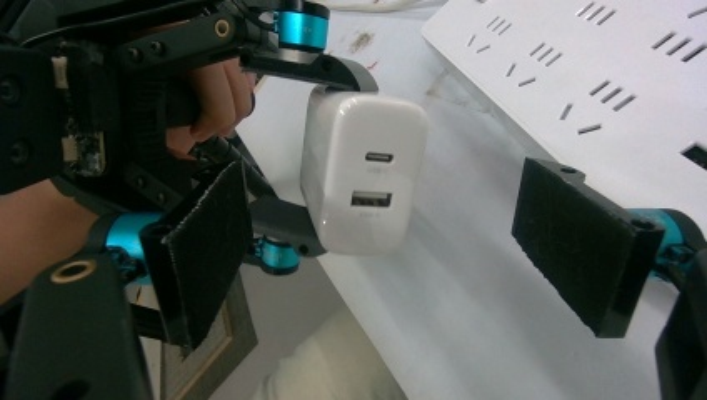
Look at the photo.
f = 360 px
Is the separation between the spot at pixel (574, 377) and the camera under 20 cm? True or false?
True
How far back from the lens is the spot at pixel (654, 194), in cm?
11.4
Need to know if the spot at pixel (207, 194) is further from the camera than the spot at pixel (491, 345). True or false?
False
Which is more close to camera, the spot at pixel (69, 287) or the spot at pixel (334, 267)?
spot at pixel (69, 287)
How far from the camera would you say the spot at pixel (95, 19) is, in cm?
12.2
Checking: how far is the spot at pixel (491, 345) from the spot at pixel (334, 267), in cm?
11.3
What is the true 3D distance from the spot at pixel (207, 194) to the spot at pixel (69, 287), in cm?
3.3
